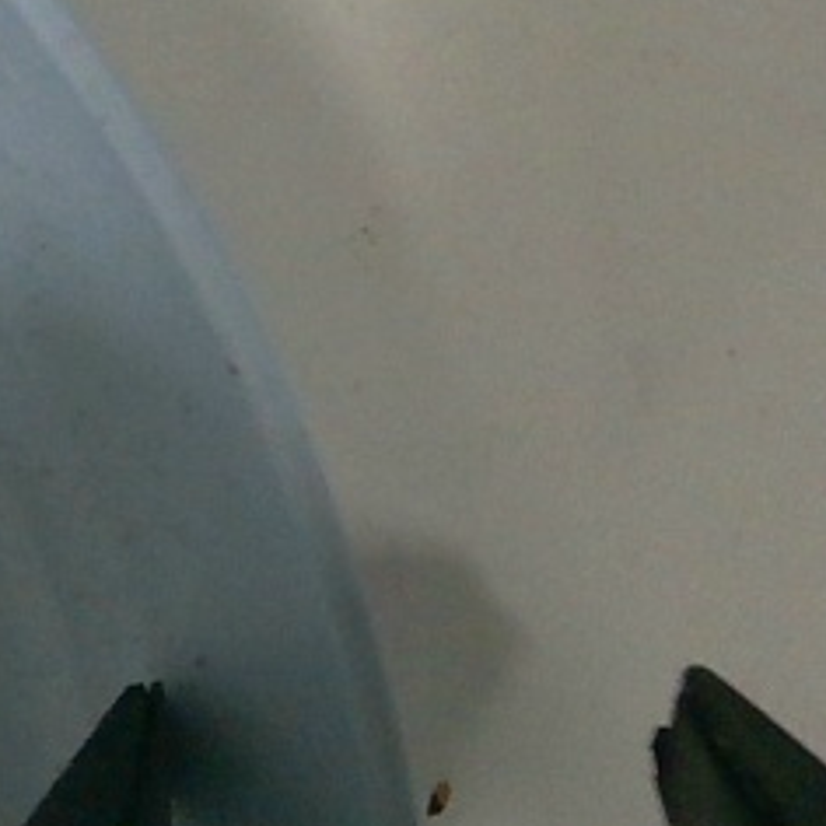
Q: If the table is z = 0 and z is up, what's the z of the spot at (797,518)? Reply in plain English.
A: It's 0 millimeters up.
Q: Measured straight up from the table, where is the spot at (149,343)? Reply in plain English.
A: Its height is 15 millimeters.
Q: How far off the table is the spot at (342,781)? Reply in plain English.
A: It's 18 millimeters up.
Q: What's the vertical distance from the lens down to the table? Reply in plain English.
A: It's 102 millimeters up.
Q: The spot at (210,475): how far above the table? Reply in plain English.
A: It's 16 millimeters up.
